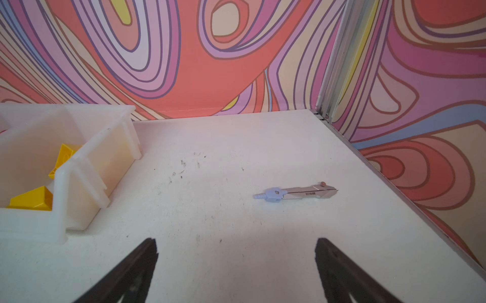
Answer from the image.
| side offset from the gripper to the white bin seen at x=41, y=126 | Left by 27 centimetres |
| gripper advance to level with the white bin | 16 centimetres |
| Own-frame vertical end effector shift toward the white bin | Up |
